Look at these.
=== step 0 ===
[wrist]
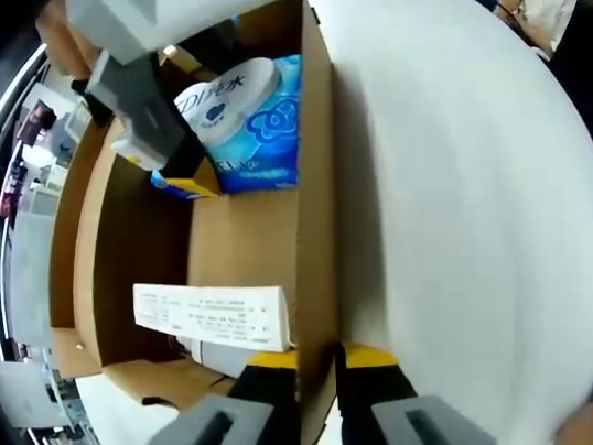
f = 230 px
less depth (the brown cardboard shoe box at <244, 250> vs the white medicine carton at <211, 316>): The white medicine carton.
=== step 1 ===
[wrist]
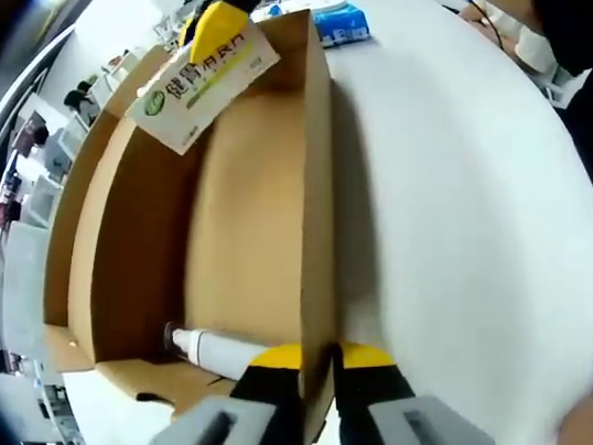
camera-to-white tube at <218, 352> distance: 0.138 m.
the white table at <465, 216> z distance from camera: 0.140 m.
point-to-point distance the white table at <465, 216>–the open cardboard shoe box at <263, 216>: 0.160 m.
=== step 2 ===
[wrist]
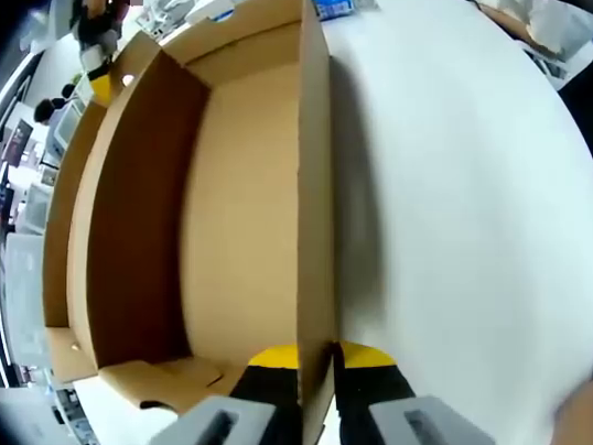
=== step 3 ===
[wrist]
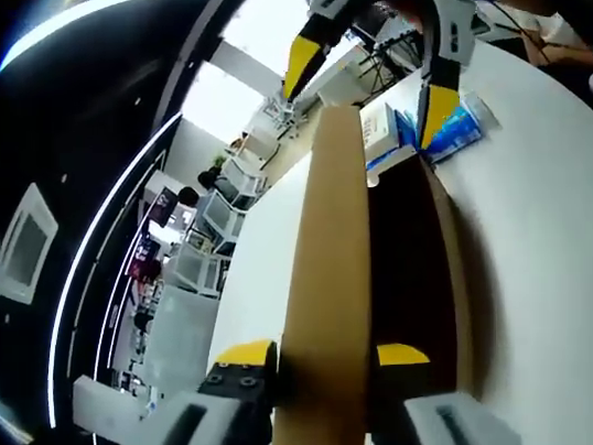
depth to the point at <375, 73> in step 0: 0.182 m.
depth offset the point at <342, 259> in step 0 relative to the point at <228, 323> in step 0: 0.053 m.
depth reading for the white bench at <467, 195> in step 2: 0.130 m.
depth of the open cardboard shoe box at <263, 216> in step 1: 0.189 m.
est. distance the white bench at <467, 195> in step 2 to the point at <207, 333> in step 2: 0.231 m.
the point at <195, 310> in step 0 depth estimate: 0.107 m.
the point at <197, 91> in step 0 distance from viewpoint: 0.157 m.
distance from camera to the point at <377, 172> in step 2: 0.156 m.
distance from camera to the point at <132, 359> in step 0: 0.139 m.
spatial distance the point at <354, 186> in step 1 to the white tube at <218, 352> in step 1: 0.159 m.
